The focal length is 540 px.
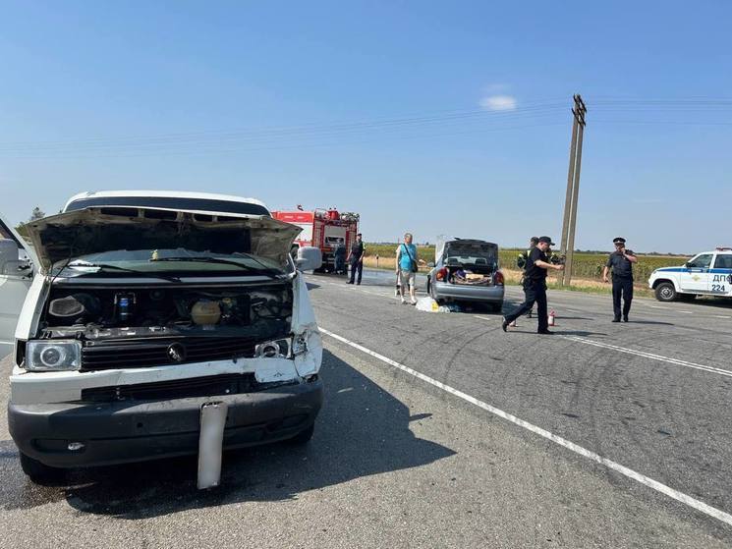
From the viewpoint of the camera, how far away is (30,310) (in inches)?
133

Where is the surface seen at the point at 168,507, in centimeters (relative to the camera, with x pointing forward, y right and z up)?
(332, -122, -144)

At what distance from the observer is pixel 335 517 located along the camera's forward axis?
320 cm

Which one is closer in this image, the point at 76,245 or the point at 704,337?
the point at 76,245

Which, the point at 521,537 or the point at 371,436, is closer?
the point at 521,537

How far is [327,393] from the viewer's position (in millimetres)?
5699

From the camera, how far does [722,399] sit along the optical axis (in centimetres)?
589

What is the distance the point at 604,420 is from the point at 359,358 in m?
3.35

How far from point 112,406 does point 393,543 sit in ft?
5.99

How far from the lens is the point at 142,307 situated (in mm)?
3786

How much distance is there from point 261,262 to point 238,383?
3.81ft

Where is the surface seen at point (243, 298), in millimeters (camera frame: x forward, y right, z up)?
(4016, -920, -177)

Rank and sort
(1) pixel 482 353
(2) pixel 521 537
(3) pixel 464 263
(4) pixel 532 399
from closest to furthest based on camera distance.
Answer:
1. (2) pixel 521 537
2. (4) pixel 532 399
3. (1) pixel 482 353
4. (3) pixel 464 263

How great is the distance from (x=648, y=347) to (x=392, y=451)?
6704 millimetres

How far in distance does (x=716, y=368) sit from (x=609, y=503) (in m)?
5.26

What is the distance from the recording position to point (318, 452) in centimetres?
418

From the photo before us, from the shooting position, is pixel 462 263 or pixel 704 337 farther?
pixel 462 263

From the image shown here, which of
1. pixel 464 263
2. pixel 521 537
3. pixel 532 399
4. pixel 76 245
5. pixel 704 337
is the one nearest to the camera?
pixel 521 537

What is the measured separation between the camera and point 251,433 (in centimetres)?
349

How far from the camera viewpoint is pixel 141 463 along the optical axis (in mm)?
3991

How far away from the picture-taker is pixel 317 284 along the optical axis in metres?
21.0

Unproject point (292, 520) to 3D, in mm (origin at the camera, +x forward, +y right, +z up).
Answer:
(3162, -435, -1449)

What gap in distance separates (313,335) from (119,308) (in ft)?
4.47
